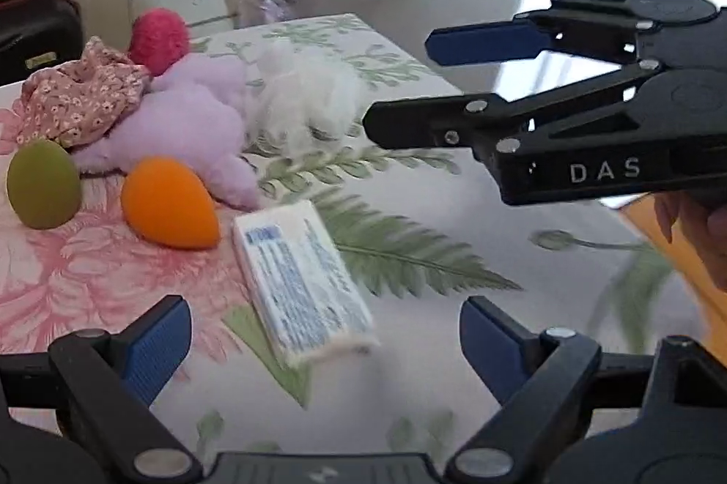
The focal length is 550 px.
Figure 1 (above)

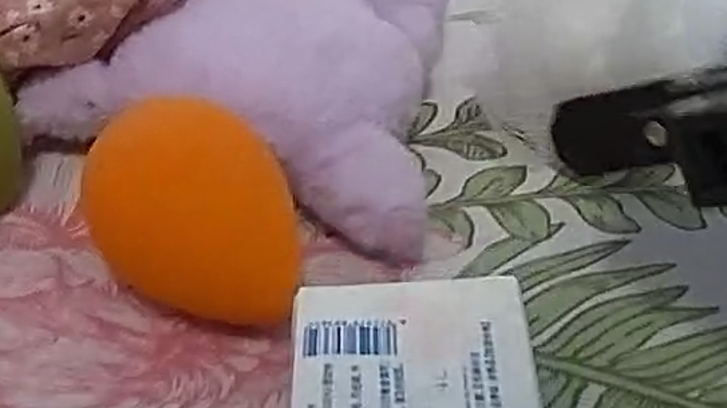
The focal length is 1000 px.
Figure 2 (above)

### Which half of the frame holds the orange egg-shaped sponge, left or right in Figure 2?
left

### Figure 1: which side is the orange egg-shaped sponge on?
left

